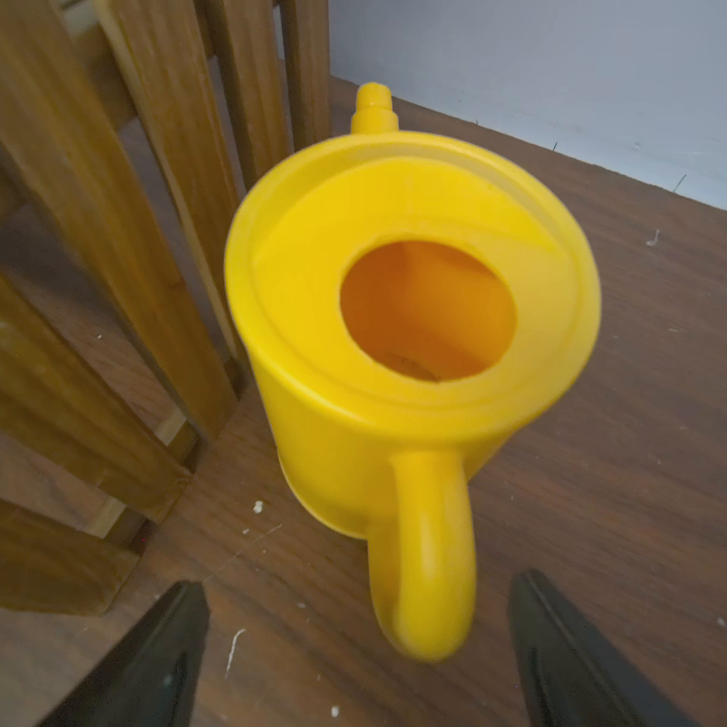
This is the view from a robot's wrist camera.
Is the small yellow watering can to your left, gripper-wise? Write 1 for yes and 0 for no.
0
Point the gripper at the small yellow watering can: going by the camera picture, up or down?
Up.
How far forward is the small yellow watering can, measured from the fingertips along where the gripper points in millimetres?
Approximately 14 mm.
